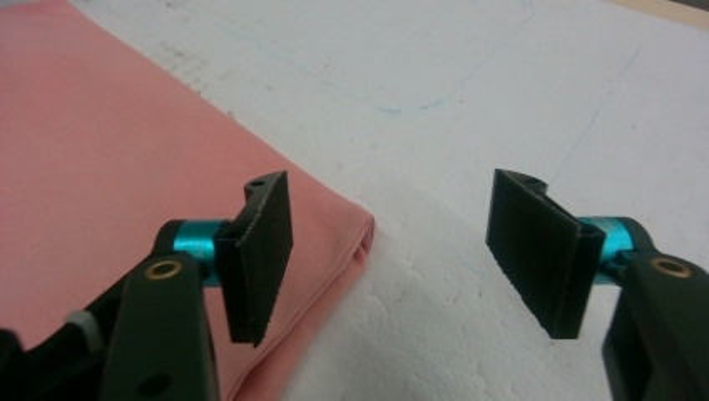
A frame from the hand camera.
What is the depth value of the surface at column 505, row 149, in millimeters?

184 millimeters

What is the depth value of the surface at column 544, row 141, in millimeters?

187 millimeters

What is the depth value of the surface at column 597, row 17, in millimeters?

254 millimeters

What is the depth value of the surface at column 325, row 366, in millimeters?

127 millimeters

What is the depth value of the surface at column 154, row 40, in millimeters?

254 millimeters

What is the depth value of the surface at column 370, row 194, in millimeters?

170 millimeters

